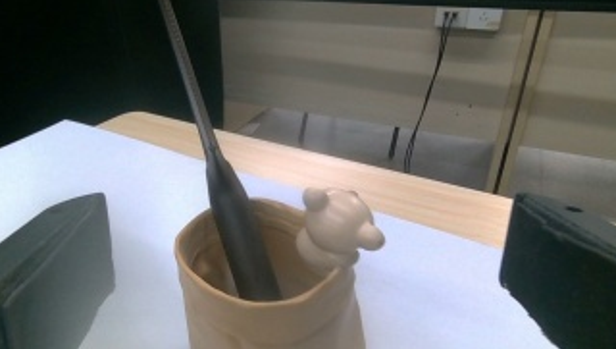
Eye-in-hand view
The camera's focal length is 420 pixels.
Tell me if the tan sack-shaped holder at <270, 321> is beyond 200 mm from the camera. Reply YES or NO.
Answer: NO
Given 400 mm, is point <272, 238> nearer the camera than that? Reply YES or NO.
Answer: YES
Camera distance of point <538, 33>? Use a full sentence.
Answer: The range from the camera to point <538, 33> is 1183 mm.
